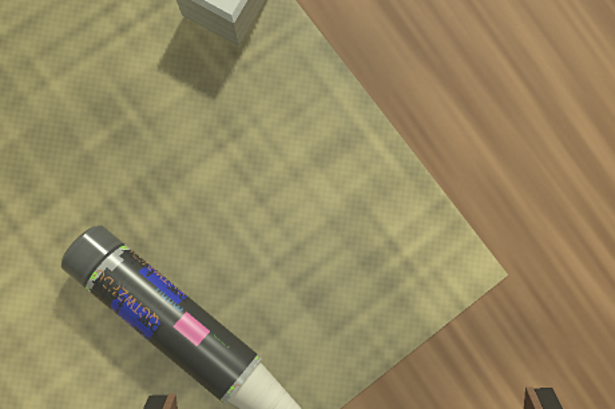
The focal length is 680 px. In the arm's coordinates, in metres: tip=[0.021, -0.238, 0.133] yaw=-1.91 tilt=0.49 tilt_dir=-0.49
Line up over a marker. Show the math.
Marker: at (189, 336)
Going straight down, the gripper lands at: (335, 379)
Error right in the picture ≈ -0.041 m
Error up in the picture ≈ 0.014 m
Picture right, in the arm's axes = (cos(yaw), sin(yaw)) = (cos(-1.91), sin(-1.91)) = (-0.333, -0.943)
Picture up, in the arm's axes = (-sin(yaw), cos(yaw)) = (0.943, -0.333)
Move = error right × picture right + error up × picture up = -0.041 × (-0.333, -0.943) + 0.014 × (0.943, -0.333) = (0.027, 0.034) m
New position = tip + move = (0.021, -0.238) + (0.027, 0.034) = (0.048, -0.204) m
Distance to move = √(0.027² + 0.034²) = 0.043 m
Already lined up (within 0.02 m)? 0.043 ≥ 0.02, so no
